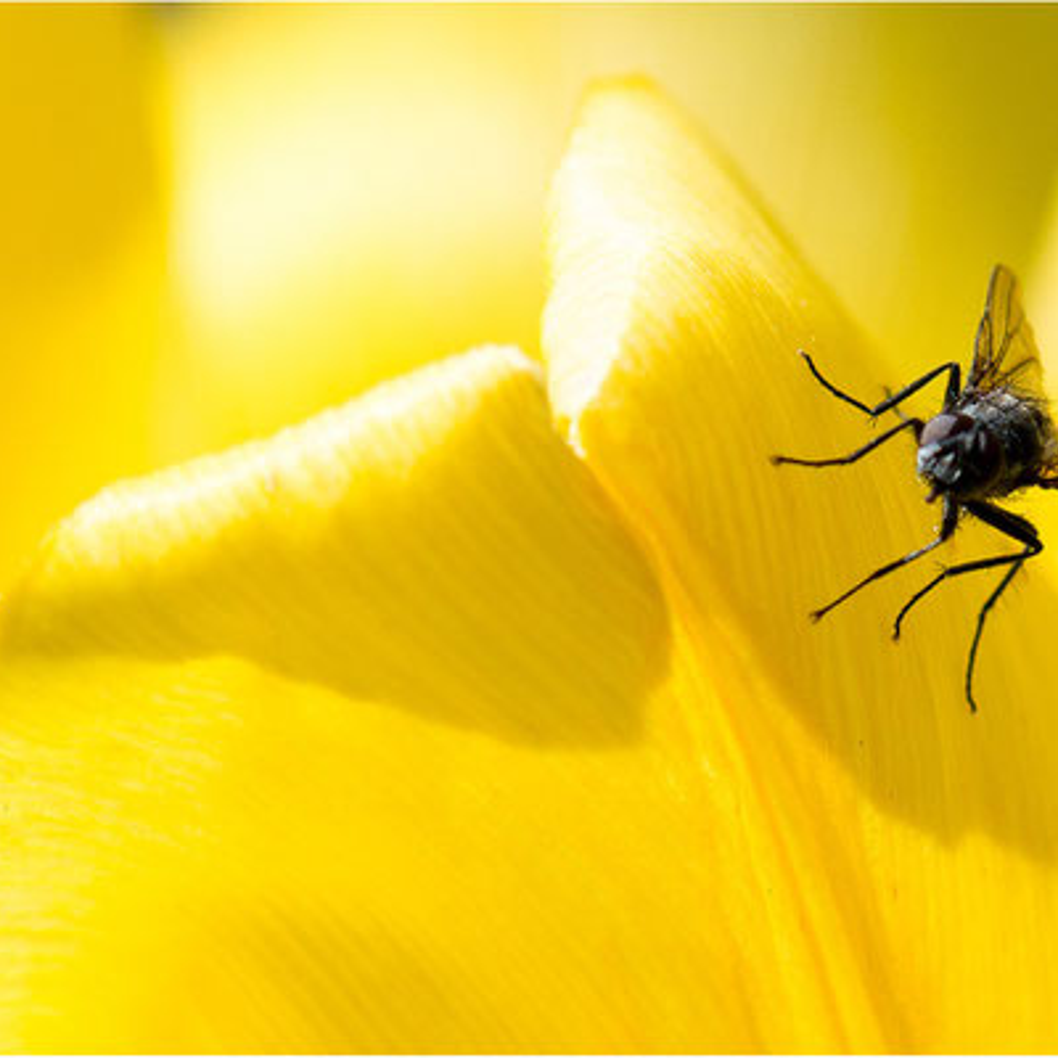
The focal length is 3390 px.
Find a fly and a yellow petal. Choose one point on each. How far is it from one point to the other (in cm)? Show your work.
Fly: at (990, 456), depth ≈ 9.3 cm
Yellow petal: at (567, 723), depth ≈ 8.2 cm
Difference in the image plane ≈ 1.3 cm
Depth difference = 9.3 − 8.2 = 1.1 cm
Straight-line distance = √(difference in the image plane² + depth difference²) = √(1.3² + 1.1²) = 1.7 cm
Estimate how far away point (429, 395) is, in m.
0.08
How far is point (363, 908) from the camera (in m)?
0.09
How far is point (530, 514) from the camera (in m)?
0.08
